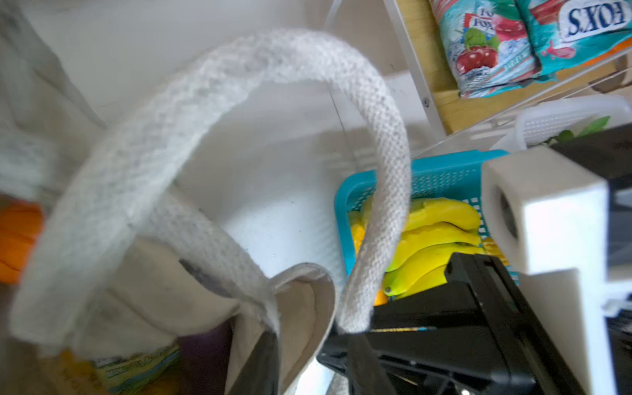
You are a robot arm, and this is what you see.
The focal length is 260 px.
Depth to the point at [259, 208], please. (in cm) approx. 34.8 cm
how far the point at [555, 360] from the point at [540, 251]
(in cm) approx. 6.1 cm
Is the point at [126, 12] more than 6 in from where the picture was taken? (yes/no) yes
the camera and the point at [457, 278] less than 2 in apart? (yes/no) no
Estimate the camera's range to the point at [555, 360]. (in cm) approx. 10.6 cm
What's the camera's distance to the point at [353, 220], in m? approx. 0.342 m
